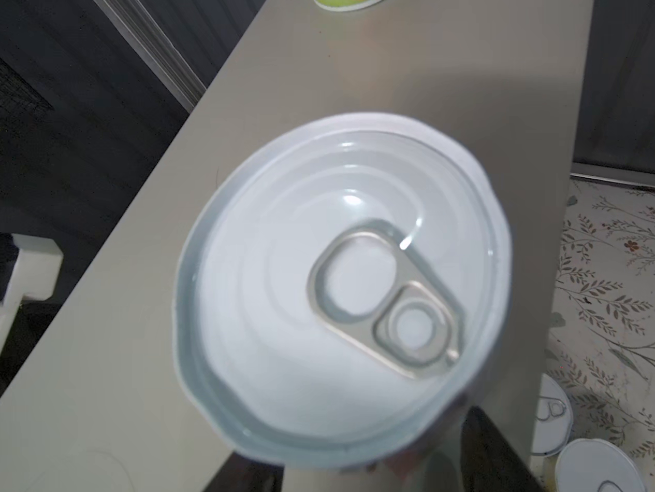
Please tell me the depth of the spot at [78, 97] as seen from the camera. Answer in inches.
25.3

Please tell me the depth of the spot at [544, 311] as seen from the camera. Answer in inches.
4.3

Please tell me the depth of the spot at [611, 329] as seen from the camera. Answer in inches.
15.0

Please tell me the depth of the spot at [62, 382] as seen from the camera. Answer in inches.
6.7

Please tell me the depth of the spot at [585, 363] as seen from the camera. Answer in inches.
14.9

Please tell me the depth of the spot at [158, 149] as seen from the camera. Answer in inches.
30.9

